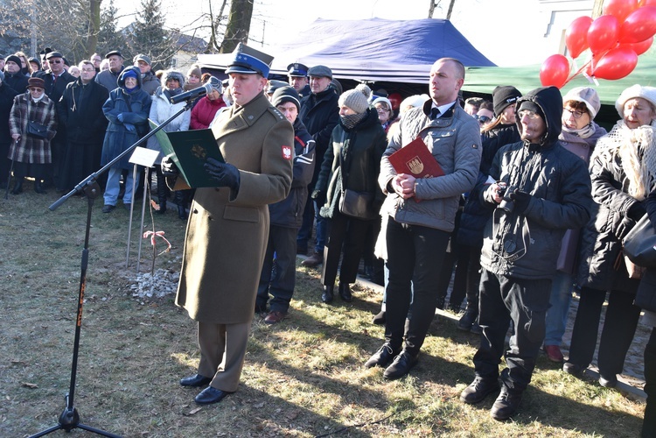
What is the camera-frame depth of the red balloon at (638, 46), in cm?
644.9
